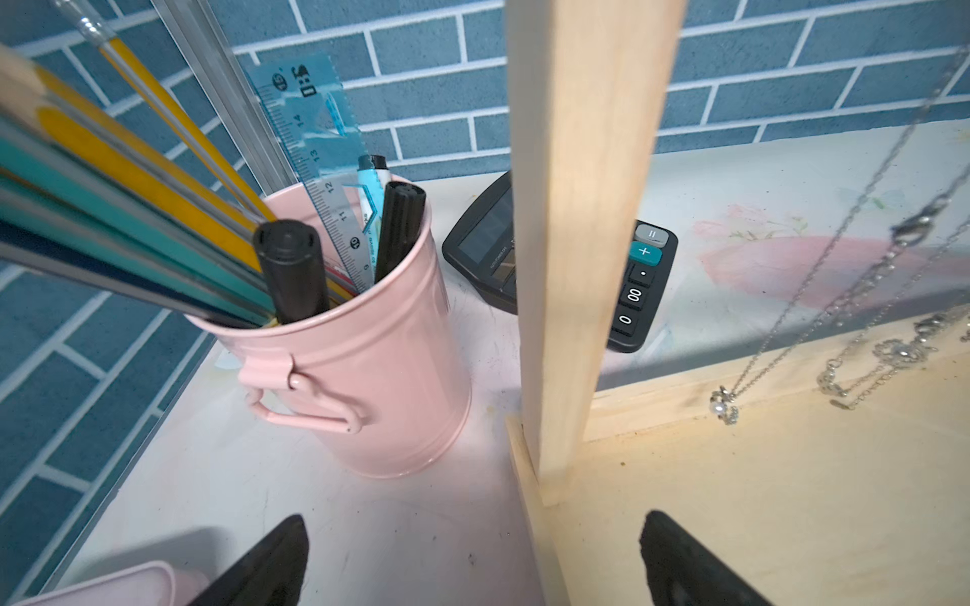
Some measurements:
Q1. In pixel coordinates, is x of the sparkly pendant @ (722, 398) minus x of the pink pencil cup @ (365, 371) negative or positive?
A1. positive

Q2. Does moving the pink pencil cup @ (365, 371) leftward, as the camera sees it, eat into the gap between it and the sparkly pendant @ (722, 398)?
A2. no

